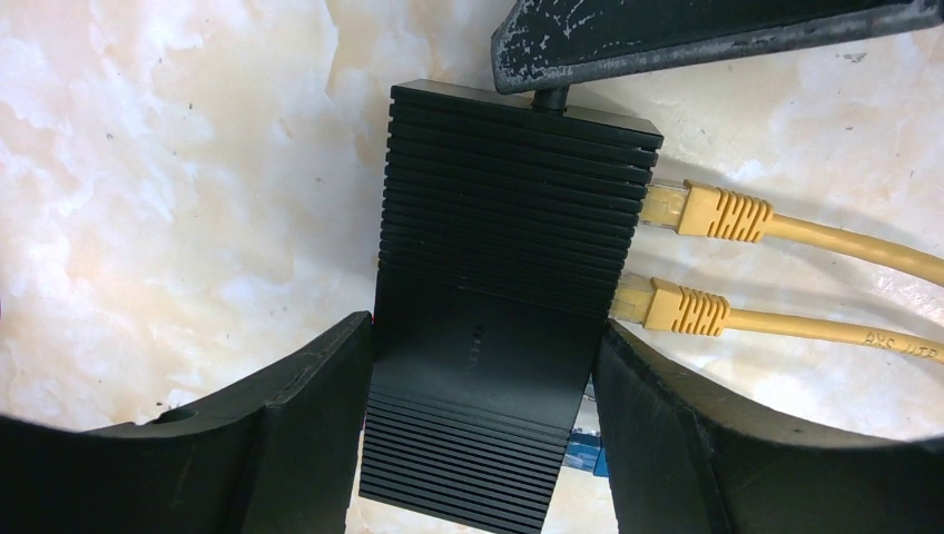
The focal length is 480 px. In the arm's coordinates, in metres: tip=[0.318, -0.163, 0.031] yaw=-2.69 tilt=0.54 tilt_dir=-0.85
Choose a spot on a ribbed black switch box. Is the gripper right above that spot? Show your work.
Ribbed black switch box: pixel (515, 184)
Where the gripper would land: (479, 329)
Offset right in the image ≈ 0.011 m
Offset up in the image ≈ 0.048 m
Image right, in the arm's axes = (cos(yaw), sin(yaw)) = (cos(-2.69), sin(-2.69)) = (-0.900, -0.436)
Image up, in the arm's axes = (-sin(yaw), cos(yaw)) = (0.436, -0.900)
Move = offset right × image right + offset up × image up = 0.011 × (-0.900, -0.436) + 0.048 × (0.436, -0.900) = (0.011, -0.048) m
Target = tip + move = (0.318, -0.163) + (0.011, -0.048) = (0.329, -0.211) m
Length of the move = √(0.011² + (-0.048)²) = 0.049 m
Lined up (within 0.02 m)? 0.049 ≥ 0.02, so no
